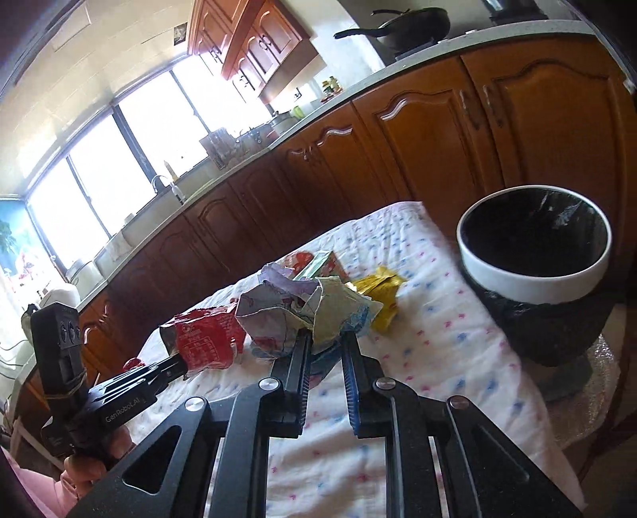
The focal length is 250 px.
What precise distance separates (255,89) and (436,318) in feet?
6.48

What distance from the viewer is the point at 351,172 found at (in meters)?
1.01

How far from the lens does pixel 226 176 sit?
132.9cm

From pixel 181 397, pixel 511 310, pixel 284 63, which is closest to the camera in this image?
pixel 511 310

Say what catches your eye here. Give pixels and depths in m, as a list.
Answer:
- crumpled paper wad [303, 315]: 0.129 m
- bin [534, 255]: 0.260 m

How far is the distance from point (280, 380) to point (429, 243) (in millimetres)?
276

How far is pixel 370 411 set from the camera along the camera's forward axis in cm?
7.0

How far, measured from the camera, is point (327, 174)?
1.15 m

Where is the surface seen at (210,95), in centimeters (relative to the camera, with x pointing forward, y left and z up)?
(160.5, 102.4, 160.5)

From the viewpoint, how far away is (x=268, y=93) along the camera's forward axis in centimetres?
154.6

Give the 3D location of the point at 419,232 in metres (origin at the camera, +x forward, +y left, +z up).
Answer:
(0.338, -0.141, 0.061)

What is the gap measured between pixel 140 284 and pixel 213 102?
1655mm

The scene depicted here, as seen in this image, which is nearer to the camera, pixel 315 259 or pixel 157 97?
pixel 315 259

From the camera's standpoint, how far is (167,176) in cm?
159.0

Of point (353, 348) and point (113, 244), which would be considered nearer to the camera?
point (353, 348)

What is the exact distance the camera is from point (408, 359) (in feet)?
0.64

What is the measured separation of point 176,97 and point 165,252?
1.51 metres

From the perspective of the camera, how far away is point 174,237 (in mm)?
1283
